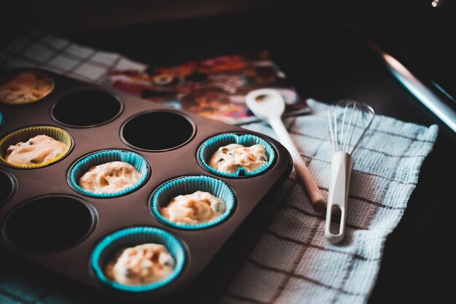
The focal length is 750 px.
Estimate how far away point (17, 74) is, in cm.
78.5
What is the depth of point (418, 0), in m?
0.816
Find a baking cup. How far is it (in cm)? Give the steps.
Location: (134, 240)
Endpoints: (91, 258), (183, 250)
Apparent span = sqrt((183 - 91)**2 + (258 - 250)**2) = 92 px
True span ~ 7.4 cm
Depth = focal length * true span / apparent span = 750 * 7.4 / 92 = 60.3 cm
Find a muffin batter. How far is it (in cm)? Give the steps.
Location: (140, 264)
Endpoints: (105, 272), (173, 259)
Apparent span = sqrt((173 - 105)**2 + (272 - 259)**2) = 69 px
True span ~ 5.4 cm
Depth = focal length * true span / apparent span = 750 * 5.4 / 69 = 58.7 cm
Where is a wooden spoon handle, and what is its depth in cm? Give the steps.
Location: (298, 163)
Endpoints: (274, 118), (322, 208)
Apparent span = sqrt((322 - 274)**2 + (208 - 118)**2) = 102 px
True span ~ 9.5 cm
Depth = focal length * true span / apparent span = 750 * 9.5 / 102 = 69.9 cm
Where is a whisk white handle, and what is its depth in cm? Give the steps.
Location: (338, 195)
Endpoints: (333, 243), (342, 152)
Apparent span = sqrt((342 - 333)**2 + (243 - 152)**2) = 91 px
True span ~ 8.1 cm
Depth = focal length * true span / apparent span = 750 * 8.1 / 91 = 66.8 cm
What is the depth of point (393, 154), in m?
0.741
